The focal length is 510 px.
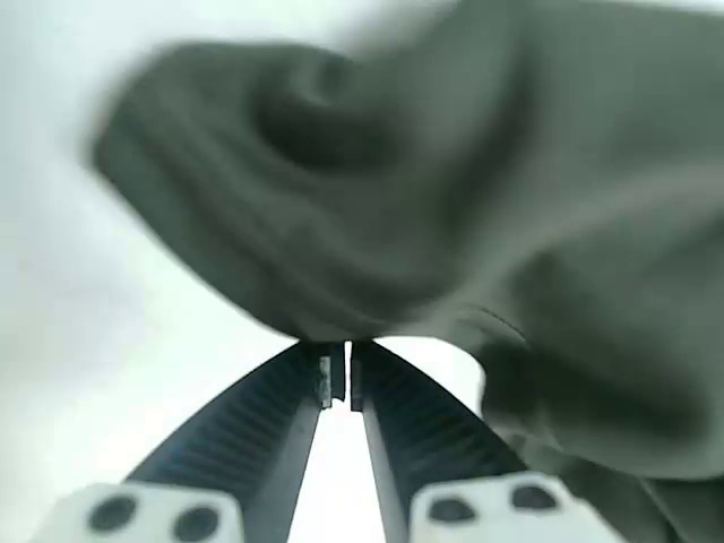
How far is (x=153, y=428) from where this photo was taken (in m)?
0.167

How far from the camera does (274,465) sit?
8.7 centimetres

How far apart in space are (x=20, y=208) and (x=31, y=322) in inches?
1.42

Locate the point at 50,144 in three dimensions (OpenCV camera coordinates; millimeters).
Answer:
(-74, -29, 125)

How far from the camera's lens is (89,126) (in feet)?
0.400

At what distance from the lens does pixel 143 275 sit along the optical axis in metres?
0.140

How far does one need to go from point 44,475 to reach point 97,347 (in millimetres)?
64

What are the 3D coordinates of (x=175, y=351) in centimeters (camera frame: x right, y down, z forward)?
(-5.3, 2.6, 15.2)

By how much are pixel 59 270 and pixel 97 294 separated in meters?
0.012

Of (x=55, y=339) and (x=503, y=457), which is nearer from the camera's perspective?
(x=503, y=457)

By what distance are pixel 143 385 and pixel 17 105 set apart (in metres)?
0.085

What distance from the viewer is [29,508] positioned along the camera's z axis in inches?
7.36

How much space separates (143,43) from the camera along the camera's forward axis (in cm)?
11.3

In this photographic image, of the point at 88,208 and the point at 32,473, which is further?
the point at 32,473

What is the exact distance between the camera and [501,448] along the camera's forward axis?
8.9 centimetres

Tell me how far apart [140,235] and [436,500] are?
10.0 cm

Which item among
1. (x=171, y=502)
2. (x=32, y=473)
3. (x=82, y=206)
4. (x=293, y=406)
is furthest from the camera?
(x=32, y=473)

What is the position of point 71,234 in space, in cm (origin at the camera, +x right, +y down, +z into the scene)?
(-7.4, -0.8, 13.5)

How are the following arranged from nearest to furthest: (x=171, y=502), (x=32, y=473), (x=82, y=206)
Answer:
(x=171, y=502)
(x=82, y=206)
(x=32, y=473)

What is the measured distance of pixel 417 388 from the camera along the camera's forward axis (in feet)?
0.360

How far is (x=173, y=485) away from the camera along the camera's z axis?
8.0 centimetres

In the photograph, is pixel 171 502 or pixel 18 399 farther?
pixel 18 399

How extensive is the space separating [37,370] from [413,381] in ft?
0.388
